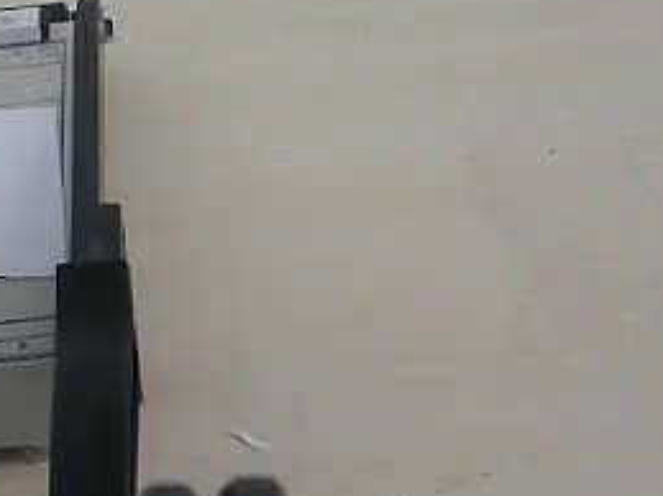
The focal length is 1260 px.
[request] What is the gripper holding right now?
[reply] Nothing, it looks empty
[request] What's the distance to the spot at pixel x=244, y=249 from the camera position?
[reply] 465mm
[request] Is the spot at pixel x=124, y=44 nearer to the camera than the spot at pixel x=154, y=405, or the other way round?
[reply] The spot at pixel x=154, y=405
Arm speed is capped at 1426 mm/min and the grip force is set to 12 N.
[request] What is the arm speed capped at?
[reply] 1426 mm/min
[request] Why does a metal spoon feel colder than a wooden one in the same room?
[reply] Metal conducts heat away from your hand faster than wood does.
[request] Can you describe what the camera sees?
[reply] A pale tabletop with a small white scrap on it, and on the left what looks like a paper cutter with a black handle and a white sheet on it.
[request] Give me the depth of the spot at pixel x=339, y=164.
[reply] 511mm
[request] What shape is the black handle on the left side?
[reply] Long and narrow
[request] I'm checking: the cutter blade at x=88, y=315 further than 490mm from the camera?
[reply] No
